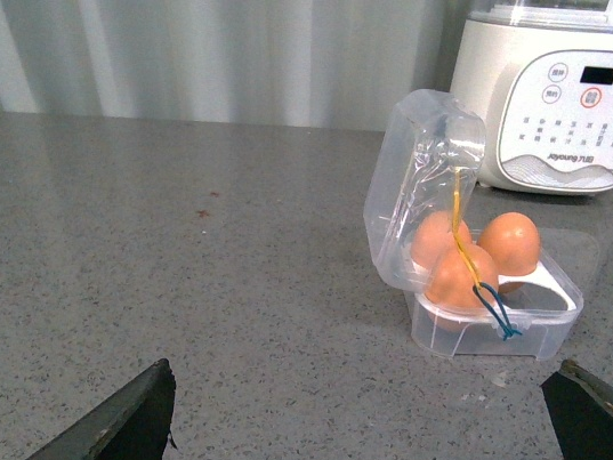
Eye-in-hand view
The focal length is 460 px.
Sideways move to line up with the egg at 510,239, please.
A. right by 5 inches
B. left by 5 inches
A.
Depth of the egg at 510,239 from the viewer?
A. 3 inches
B. 6 inches
C. 12 inches
C.
